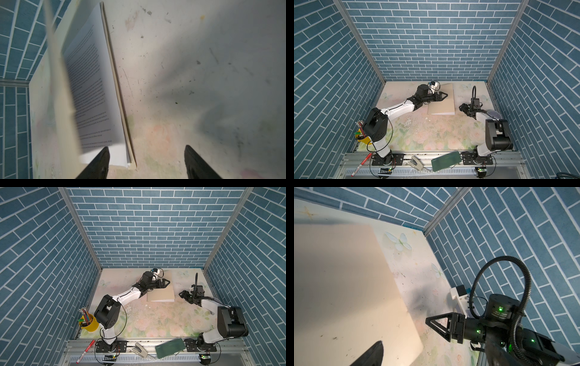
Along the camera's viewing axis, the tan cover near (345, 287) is 232 mm out.
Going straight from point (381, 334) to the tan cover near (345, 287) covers 135 mm.
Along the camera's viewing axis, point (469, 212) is 556 mm out.
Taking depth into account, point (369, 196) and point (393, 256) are 193 mm apart.
